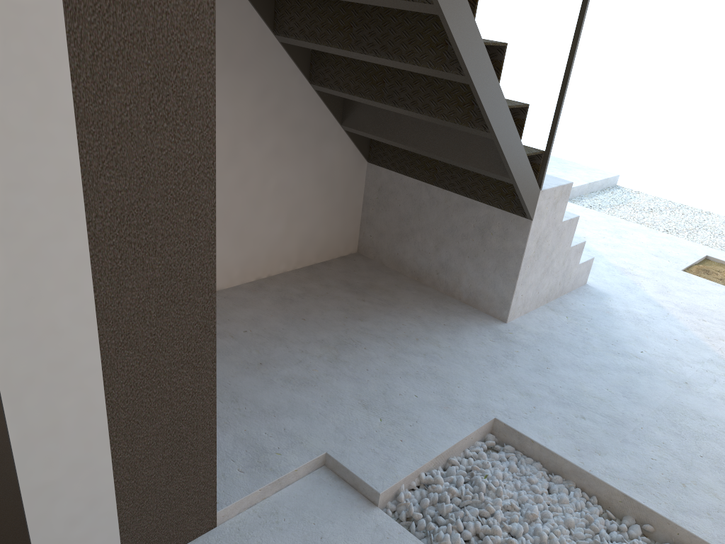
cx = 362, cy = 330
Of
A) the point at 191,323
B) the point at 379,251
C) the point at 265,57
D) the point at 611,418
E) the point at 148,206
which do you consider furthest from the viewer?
the point at 379,251

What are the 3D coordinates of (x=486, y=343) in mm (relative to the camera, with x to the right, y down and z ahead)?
(621, 64, 3140)

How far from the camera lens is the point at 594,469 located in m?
2.37

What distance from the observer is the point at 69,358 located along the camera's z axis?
1.38 m

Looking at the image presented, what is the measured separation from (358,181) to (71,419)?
8.68 ft

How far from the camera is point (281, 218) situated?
344 centimetres

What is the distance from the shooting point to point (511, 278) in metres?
3.27

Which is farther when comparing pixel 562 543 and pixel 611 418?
pixel 611 418

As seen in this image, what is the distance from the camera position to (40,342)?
1315 millimetres

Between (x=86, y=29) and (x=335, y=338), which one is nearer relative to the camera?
(x=86, y=29)

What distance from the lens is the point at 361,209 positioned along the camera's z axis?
3.88 metres

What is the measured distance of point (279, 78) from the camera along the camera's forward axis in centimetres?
305

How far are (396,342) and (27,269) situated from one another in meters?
2.01

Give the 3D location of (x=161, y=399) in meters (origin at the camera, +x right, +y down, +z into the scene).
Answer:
(-0.52, 0.18, 1.62)

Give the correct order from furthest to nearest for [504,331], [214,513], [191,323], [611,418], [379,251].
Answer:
[379,251]
[504,331]
[611,418]
[214,513]
[191,323]

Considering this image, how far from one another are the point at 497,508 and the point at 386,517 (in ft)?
1.32

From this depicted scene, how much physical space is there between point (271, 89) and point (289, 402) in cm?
156

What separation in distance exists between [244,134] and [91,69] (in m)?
1.94

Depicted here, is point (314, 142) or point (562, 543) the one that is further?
point (314, 142)

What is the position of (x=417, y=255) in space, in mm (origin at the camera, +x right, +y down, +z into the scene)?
(323, -445, 3674)

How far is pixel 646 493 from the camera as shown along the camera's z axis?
2.28 m

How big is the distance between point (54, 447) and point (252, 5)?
2.19m

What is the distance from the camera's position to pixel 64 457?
1.48m
